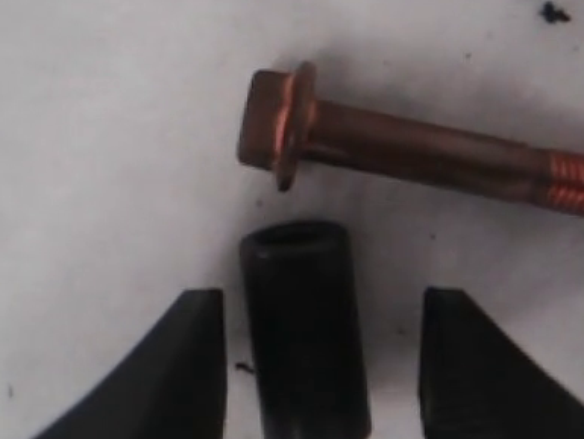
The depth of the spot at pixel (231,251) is 13.3 centimetres.
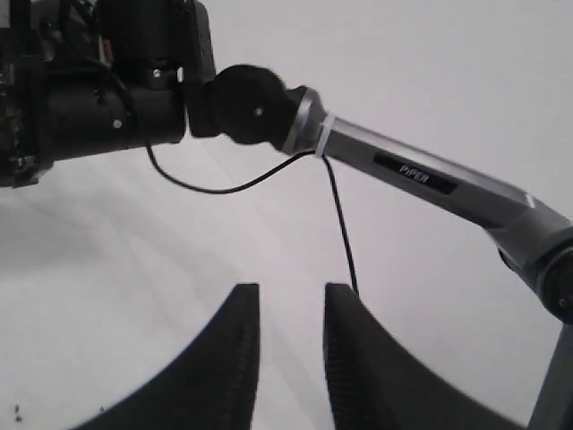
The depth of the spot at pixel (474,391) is 73.0 centimetres.
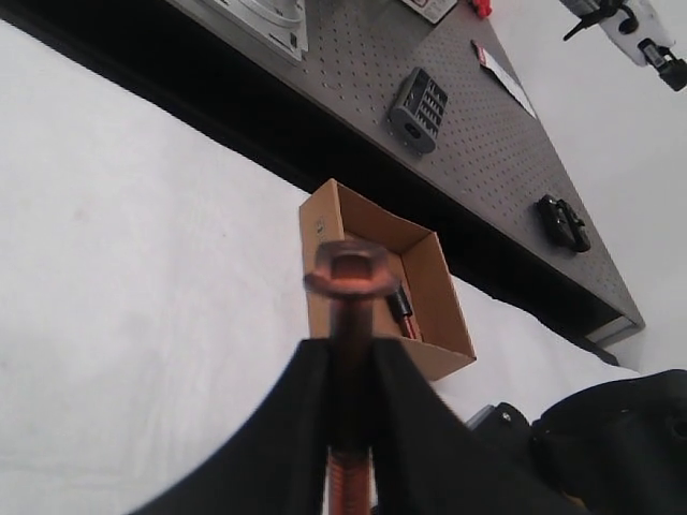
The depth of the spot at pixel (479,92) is 101.1 centimetres.
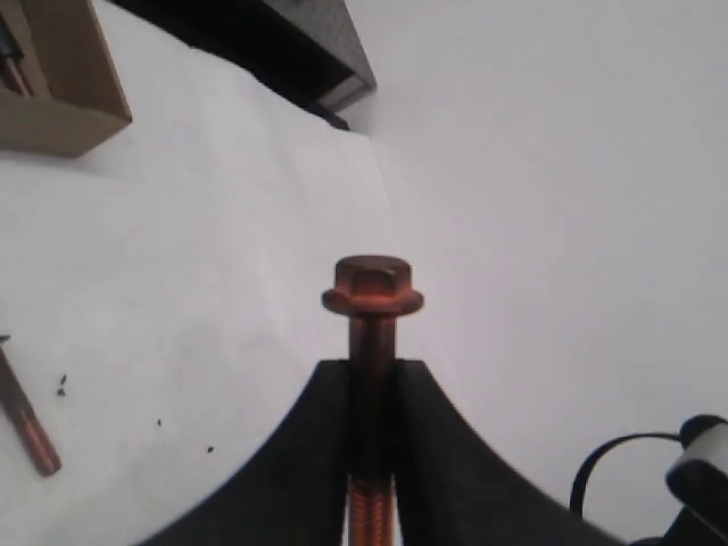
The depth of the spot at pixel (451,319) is 78.3 centimetres.
